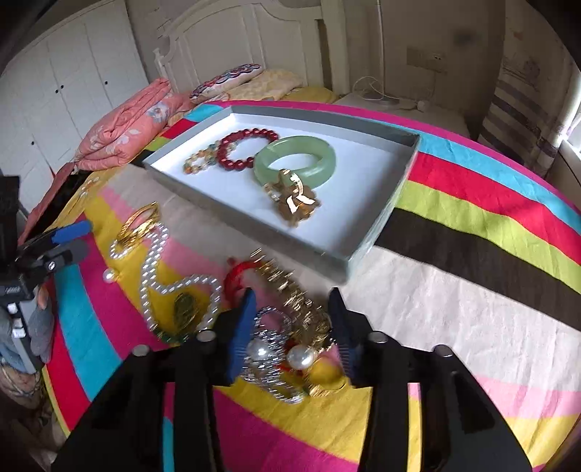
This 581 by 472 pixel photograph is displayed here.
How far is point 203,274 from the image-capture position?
0.154 metres

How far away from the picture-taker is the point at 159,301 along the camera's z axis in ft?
0.472

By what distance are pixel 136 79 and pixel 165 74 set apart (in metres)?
0.502

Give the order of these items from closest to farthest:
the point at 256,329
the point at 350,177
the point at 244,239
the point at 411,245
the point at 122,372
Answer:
the point at 122,372, the point at 256,329, the point at 411,245, the point at 244,239, the point at 350,177

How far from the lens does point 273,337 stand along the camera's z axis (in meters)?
0.114

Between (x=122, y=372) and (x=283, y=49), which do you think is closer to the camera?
(x=122, y=372)

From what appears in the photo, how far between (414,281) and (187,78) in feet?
5.975

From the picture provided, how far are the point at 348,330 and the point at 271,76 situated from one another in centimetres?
107.2

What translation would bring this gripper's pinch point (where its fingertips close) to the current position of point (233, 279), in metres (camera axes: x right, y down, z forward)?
(-0.040, -0.010, 0.015)

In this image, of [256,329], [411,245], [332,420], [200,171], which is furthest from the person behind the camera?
[200,171]

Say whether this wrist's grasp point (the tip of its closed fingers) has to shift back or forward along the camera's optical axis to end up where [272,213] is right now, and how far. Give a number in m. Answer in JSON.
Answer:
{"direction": "forward", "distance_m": 0.050}

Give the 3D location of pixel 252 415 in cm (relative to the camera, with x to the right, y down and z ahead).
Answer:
(-2.2, 9.5, 9.2)

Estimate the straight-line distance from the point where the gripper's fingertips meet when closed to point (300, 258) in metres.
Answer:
0.027

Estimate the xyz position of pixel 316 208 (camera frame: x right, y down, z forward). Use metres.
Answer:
(0.019, -0.024, 0.175)

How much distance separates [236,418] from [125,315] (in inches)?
4.83

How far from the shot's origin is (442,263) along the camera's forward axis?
0.130 meters

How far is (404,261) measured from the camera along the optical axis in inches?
5.38

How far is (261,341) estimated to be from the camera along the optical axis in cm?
11.1

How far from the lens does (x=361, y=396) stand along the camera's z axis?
9.2cm

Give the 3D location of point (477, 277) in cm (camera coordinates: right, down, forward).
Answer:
(13.1, 2.7, 11.7)

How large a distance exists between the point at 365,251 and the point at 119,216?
0.291m

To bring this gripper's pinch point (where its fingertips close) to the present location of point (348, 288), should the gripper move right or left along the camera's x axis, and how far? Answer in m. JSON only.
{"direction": "right", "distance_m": 0.033}

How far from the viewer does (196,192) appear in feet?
0.563

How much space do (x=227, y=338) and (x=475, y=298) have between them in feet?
0.495

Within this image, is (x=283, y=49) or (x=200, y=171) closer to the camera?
(x=200, y=171)

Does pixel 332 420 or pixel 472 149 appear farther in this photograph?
pixel 472 149

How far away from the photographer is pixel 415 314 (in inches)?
4.48
